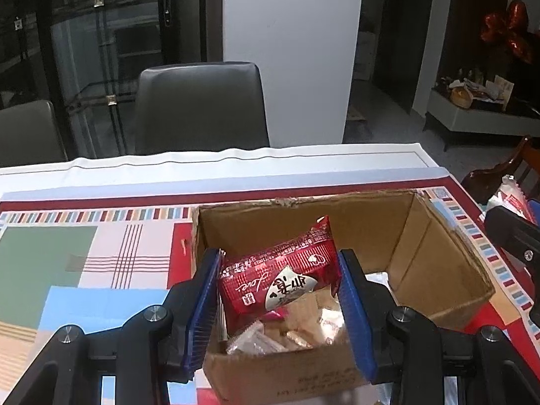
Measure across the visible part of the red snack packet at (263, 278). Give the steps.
True size: about 4.5 cm
Endpoints: (221, 295), (336, 252)
Size in pixels = sqrt((336 - 221)^2 + (295 - 252)^2) = 123 px
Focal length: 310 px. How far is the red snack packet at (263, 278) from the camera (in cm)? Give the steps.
Depth = focal length * true size / size in pixels = 310 * 4.5 / 123 = 11.3 cm
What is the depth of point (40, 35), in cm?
104.8
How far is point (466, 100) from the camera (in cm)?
191.5
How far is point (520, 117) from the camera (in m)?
2.051
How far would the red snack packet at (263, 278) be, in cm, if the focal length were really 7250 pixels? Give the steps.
Depth = focal length * true size / size in pixels = 7250 * 4.5 / 123 = 265.2 cm
